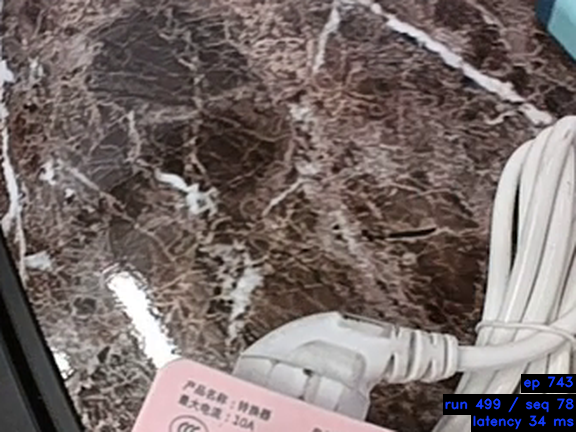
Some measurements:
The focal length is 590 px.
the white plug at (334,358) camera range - 14.2 centimeters
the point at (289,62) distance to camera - 24.3 centimeters
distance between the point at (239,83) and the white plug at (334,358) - 14.1 centimeters
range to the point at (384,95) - 22.9 centimeters
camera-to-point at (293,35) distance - 24.8 centimeters
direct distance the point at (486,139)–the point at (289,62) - 8.7 centimeters
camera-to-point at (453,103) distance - 22.3 centimeters
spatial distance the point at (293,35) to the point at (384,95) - 5.0 centimeters
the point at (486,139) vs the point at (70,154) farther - the point at (70,154)
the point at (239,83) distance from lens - 24.5 centimeters
